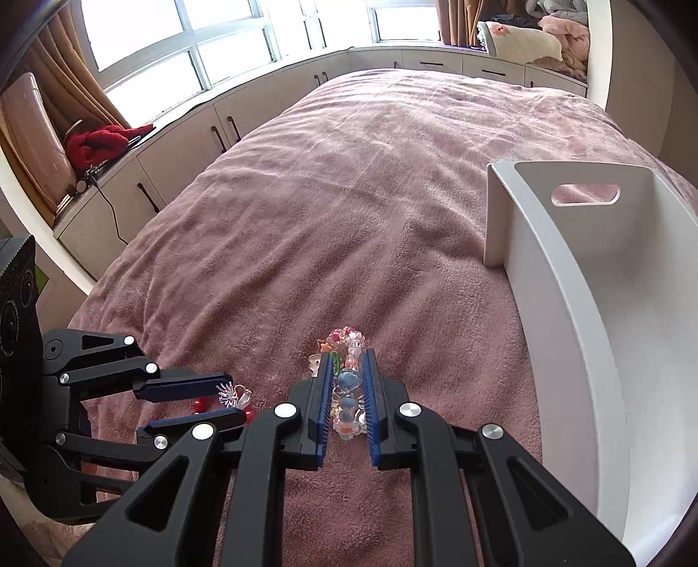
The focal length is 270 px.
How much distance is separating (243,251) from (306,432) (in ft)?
0.734

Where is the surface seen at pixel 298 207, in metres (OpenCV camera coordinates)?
(-0.054, -0.089, 0.277)

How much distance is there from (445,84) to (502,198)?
0.526 metres

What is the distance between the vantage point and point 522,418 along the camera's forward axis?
136mm

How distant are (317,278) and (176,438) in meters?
0.163

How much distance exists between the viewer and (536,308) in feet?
0.444

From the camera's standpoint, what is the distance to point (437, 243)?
0.736 feet

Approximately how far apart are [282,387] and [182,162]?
918mm

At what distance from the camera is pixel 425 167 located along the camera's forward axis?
277mm

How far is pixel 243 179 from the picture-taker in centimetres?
33.4

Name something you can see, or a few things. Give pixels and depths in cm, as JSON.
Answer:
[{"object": "charm", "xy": [231, 393], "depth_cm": 13.5}]

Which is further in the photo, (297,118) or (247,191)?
(297,118)

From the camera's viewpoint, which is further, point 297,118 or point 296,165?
point 297,118

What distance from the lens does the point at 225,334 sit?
21.0 centimetres

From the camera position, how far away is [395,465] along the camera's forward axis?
67mm

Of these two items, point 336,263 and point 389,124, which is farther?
point 389,124

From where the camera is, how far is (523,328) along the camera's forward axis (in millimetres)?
168

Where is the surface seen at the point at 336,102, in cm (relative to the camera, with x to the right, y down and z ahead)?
(-2.6, -38.5, 45.3)
